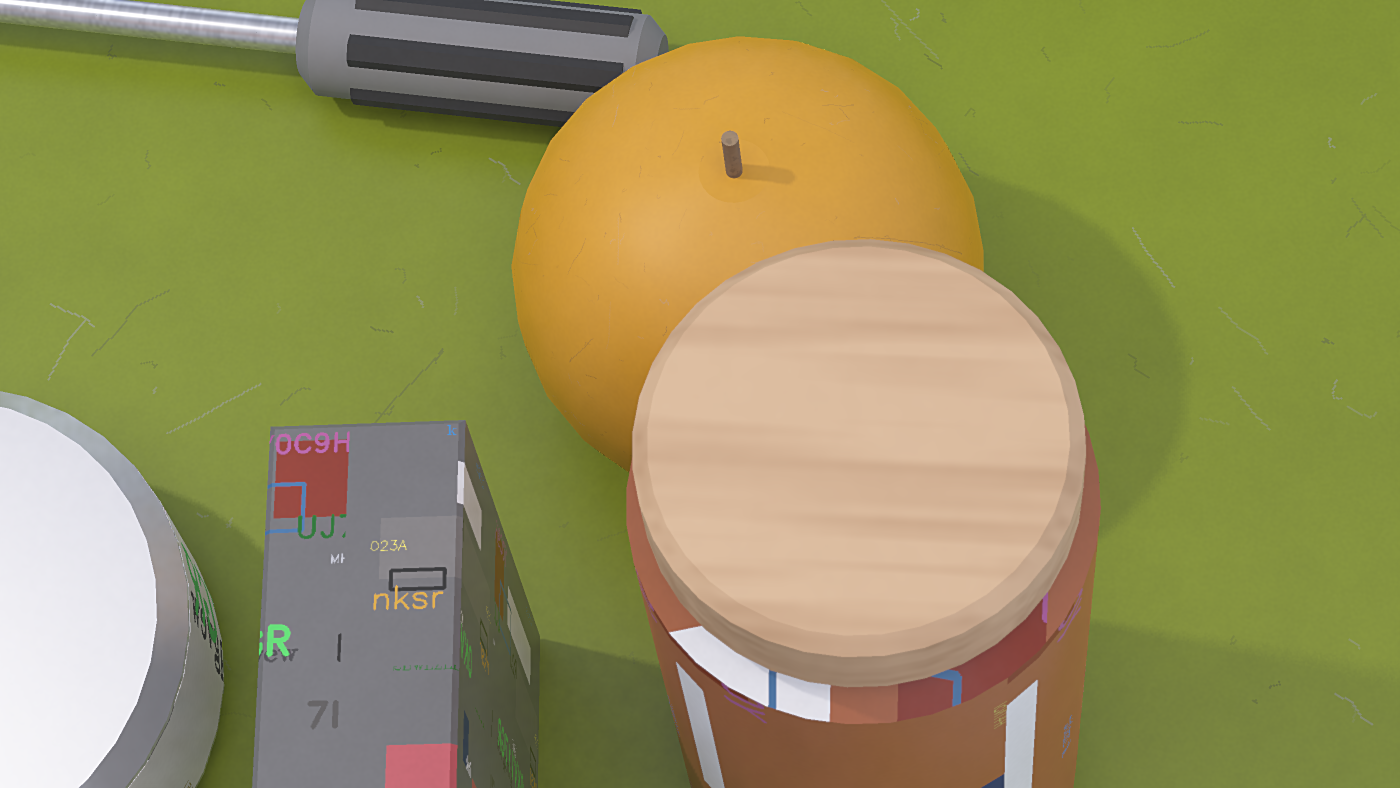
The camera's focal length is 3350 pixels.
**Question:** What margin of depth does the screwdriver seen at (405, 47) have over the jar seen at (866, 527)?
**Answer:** Approx. 162 mm

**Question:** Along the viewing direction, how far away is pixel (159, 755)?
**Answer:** Approx. 509 mm

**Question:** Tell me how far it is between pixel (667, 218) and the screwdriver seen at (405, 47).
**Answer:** Approx. 88 mm

